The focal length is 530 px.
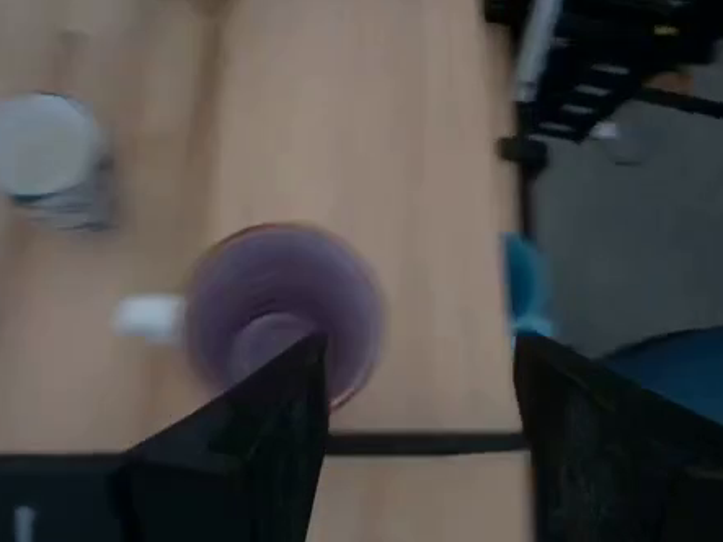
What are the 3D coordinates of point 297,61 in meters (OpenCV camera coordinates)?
(-0.047, -0.155, 0.392)

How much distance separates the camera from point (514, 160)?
22.66 inches

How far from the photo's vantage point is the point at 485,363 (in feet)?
1.131

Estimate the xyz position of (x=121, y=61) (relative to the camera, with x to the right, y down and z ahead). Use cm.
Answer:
(-23.7, -20.8, 52.9)

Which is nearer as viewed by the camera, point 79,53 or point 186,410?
point 186,410

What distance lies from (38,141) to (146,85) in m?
0.174

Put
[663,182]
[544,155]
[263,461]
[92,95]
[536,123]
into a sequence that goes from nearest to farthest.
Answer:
1. [263,461]
2. [92,95]
3. [544,155]
4. [536,123]
5. [663,182]

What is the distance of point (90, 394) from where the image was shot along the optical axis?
1.409ft

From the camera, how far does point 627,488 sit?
2.60 inches

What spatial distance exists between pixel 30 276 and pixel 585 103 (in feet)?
2.307

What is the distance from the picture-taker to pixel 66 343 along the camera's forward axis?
43.8 centimetres

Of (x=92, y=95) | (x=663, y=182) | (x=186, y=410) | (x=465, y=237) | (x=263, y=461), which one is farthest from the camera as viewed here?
(x=663, y=182)

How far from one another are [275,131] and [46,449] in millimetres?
299

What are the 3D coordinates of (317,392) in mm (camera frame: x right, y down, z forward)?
(-7, 21, 91)

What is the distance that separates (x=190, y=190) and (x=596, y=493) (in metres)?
0.479

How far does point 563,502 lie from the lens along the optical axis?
84mm

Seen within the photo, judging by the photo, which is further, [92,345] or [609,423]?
[92,345]

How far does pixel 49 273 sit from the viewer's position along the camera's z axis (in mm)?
453

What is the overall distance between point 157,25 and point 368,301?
46.3 cm

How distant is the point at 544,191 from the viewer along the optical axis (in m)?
1.475

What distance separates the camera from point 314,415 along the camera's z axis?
89mm

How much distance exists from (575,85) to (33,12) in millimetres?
640

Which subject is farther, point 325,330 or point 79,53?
point 79,53
